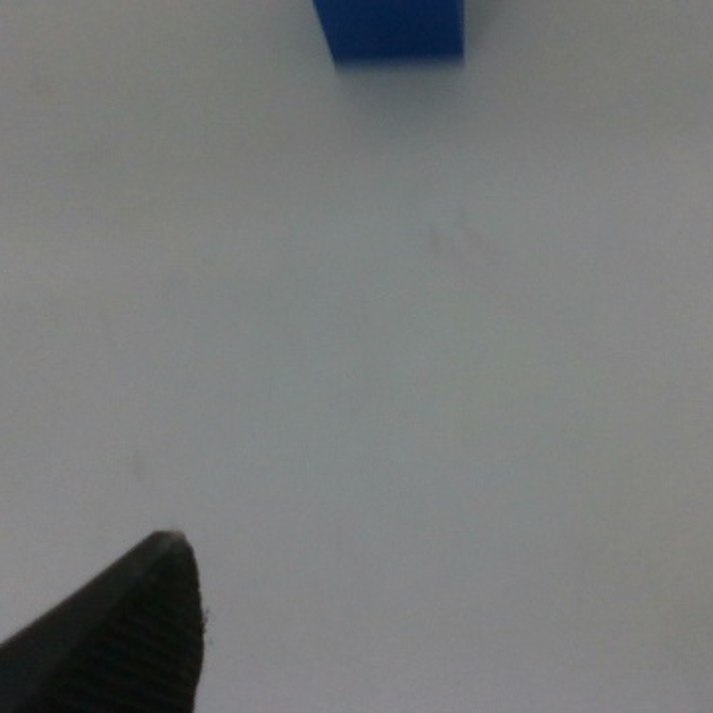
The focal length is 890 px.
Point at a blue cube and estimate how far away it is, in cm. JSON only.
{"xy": [371, 36], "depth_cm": 32.2}
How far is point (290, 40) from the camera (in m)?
0.36
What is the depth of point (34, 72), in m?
0.37
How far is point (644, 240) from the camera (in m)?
0.32
